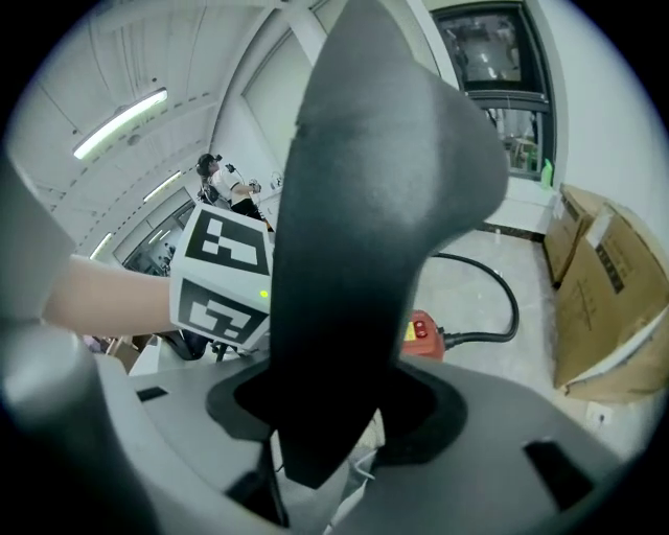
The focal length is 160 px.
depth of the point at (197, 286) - 87mm
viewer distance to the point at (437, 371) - 51mm
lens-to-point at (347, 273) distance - 75mm
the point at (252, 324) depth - 110mm
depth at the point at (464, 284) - 857mm
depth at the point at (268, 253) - 128mm
